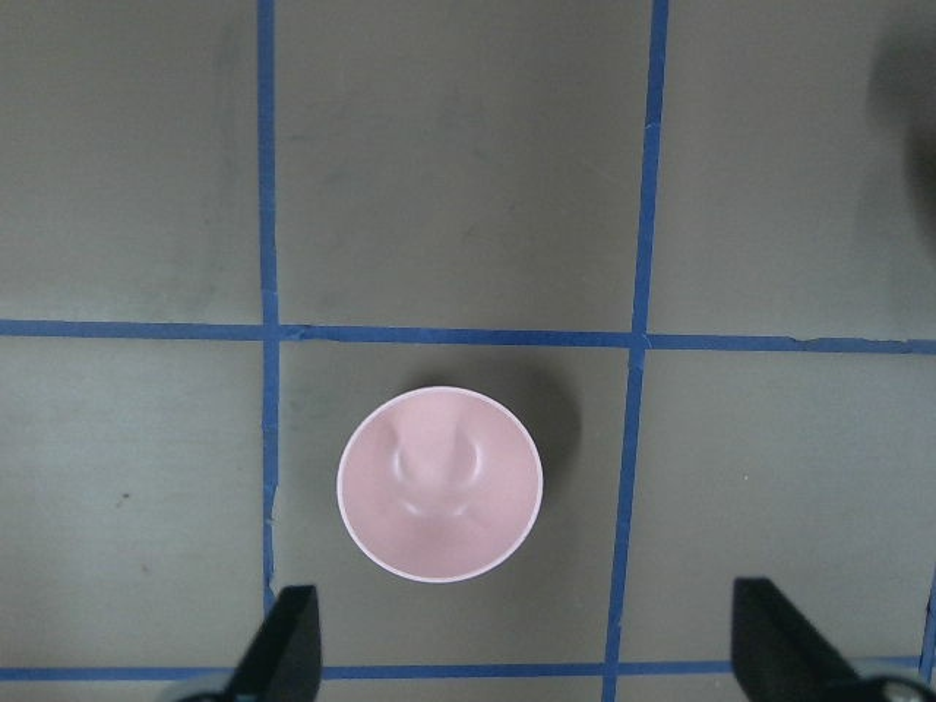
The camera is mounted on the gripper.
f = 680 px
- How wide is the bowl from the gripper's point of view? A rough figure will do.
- 118 millimetres
